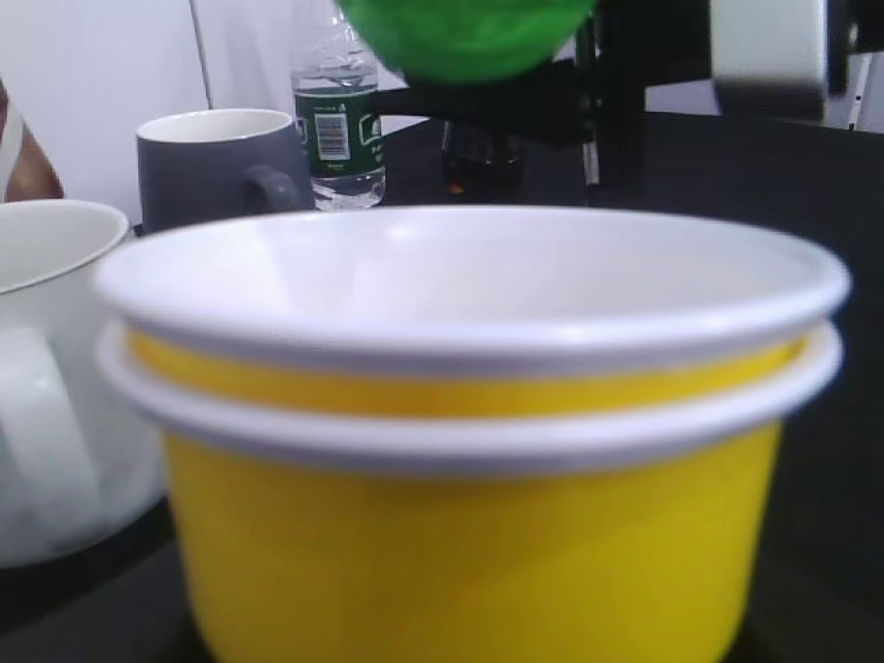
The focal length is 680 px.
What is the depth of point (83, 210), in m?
0.212
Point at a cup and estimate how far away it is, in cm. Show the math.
Location: (225, 162)
Opposite edges: (140, 177), (302, 152)
Apparent size = sqrt((302 - 140)**2 + (177 - 152)**2) = 164 px
Physical size ~ 7.3 cm
Depth = focal length * physical size / apparent size = 680 * 7.3 / 164 = 30.3 cm
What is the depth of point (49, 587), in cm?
18.5
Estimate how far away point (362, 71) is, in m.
0.419
